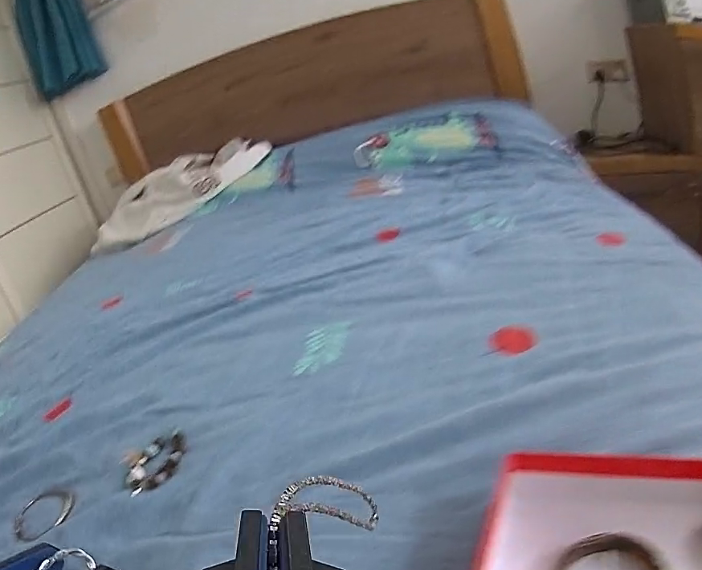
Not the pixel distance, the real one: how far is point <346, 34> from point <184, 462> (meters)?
About 1.581 meters.
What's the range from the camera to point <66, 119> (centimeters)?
Point <66, 119> sits about 182.3 centimeters away.
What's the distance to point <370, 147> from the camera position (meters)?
It's 1.332 meters away.
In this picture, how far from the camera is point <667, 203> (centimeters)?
132.8 centimeters, roughly.
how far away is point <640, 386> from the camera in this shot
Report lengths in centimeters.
34.8 centimeters, roughly.
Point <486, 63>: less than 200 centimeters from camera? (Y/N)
Y
